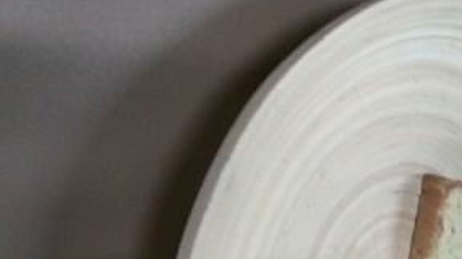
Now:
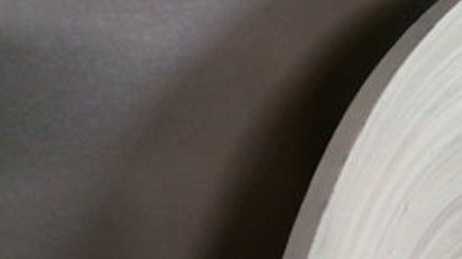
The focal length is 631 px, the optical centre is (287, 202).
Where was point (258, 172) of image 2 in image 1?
[204, 139]
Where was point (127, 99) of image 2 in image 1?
[103, 81]
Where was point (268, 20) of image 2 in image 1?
[215, 28]
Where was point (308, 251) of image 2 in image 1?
[214, 190]
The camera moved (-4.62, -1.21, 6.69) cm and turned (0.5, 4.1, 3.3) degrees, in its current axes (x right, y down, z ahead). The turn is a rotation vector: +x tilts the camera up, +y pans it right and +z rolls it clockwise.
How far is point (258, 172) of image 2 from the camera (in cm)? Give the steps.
Same point in image 1: (204, 139)
Lens distortion: small
Without the rotation = (204, 139) rotated by (-0.5, -4.1, -3.3) degrees = (154, 150)
Shift in x = 154 - 258 = -104 px
Pixels from centre = 154 - 287 = -133 px
Depth = (focal length · move right - pixels from centre · move ahead) / shift = (631 · (-4.62) - (-133) · 6.69) / (-104) = (-2915.22 - (-889.77)) / (-104) = -2025.45 / (-104) = 19.5 cm
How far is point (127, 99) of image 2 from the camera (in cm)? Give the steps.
Same point in image 1: (103, 81)
Lens distortion: small
Without the rotation = (103, 81) rotated by (-0.5, -4.1, -3.3) degrees = (47, 96)
Shift in x = 47 - 127 = -80 px
Pixels from centre = 47 - 287 = -240 px
Depth = (focal length · move right - pixels from centre · move ahead) / shift = (631 · (-4.62) - (-240) · 6.69) / (-80) = (-2915.22 - (-1605.6)) / (-80) = -1309.62 / (-80) = 16.4 cm
